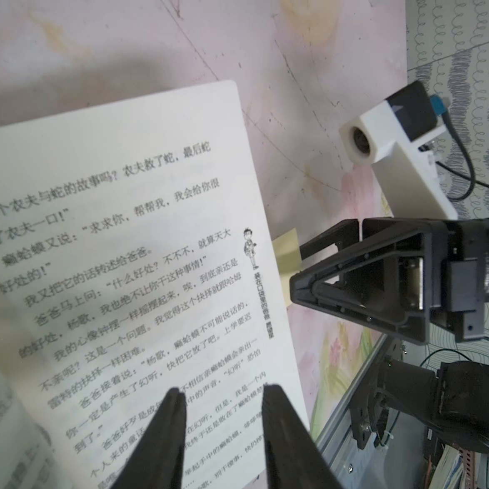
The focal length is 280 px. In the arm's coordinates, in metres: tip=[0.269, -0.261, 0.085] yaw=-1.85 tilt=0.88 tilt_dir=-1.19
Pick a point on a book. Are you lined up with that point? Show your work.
Book: pixel (84, 224)
Going straight down, the gripper lands at: (150, 361)
Gap right in the image ≈ -0.031 m
Gap up in the image ≈ 0.058 m
Image right, in the arm's axes = (cos(yaw), sin(yaw)) = (cos(-1.85), sin(-1.85)) = (-0.276, -0.961)
Image up, in the arm's axes = (-sin(yaw), cos(yaw)) = (0.961, -0.276)
Move = gap right · image right + gap up · image up = -0.031 · (-0.276, -0.961) + 0.058 · (0.961, -0.276) = (0.064, 0.014) m
New position = tip + move = (0.269, -0.261) + (0.064, 0.014) = (0.333, -0.247) m
Distance to move = √(0.064² + 0.014²) = 0.066 m
Lined up (within 0.02 m)? 0.066 ≥ 0.02, so no
